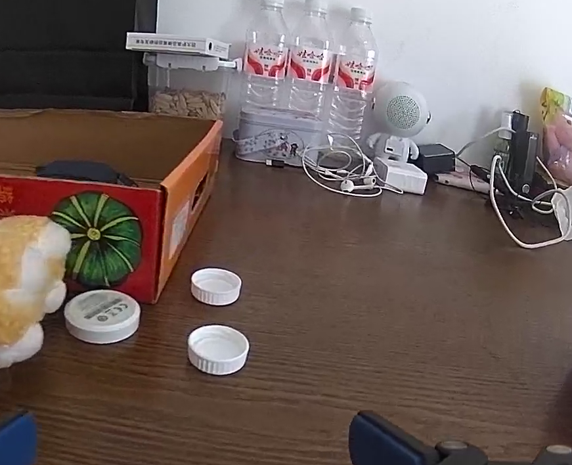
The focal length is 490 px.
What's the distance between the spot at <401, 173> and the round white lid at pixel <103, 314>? About 17.7in apart.
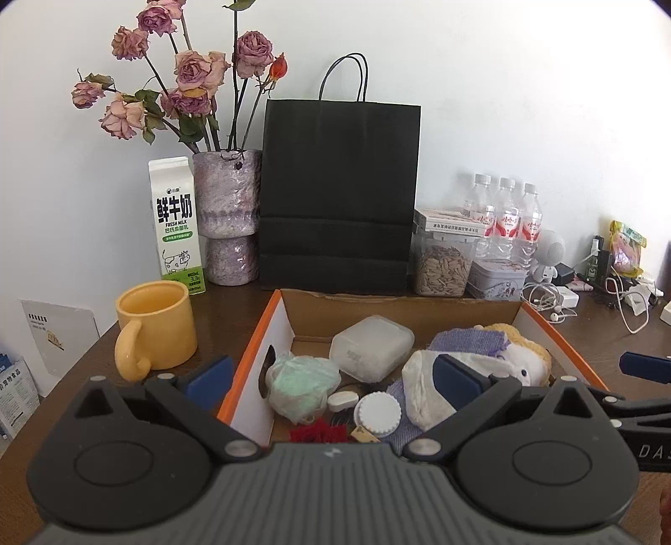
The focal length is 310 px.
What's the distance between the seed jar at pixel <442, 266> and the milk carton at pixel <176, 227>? About 17.8in apart.
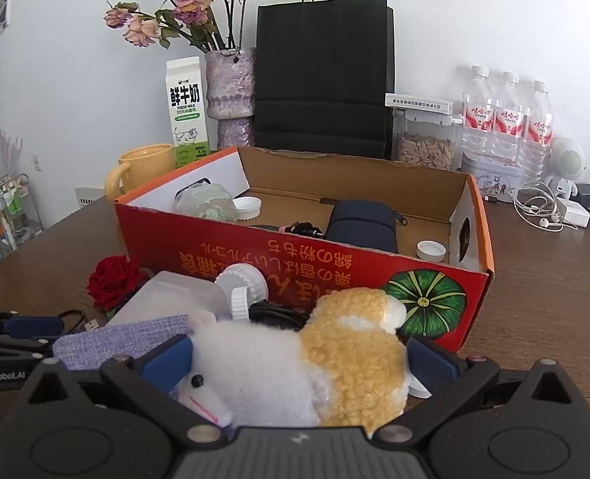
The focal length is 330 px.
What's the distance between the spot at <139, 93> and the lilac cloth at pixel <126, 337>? About 35.8in apart.
